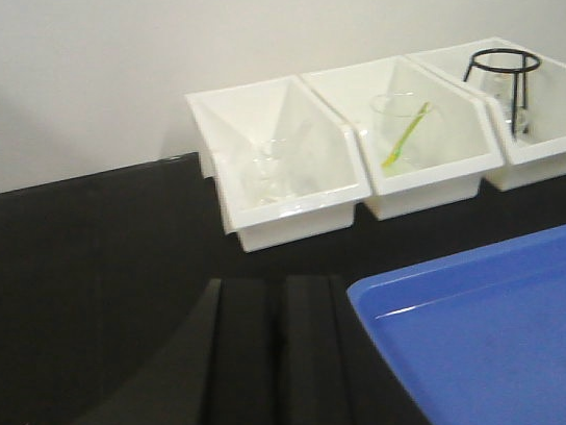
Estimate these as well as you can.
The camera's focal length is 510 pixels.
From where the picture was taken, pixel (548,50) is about 87.6 centimeters away.
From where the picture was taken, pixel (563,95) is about 65.4 centimeters away.
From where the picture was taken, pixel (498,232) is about 56.4 centimeters away.
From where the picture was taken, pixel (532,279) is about 49.8 centimeters away.
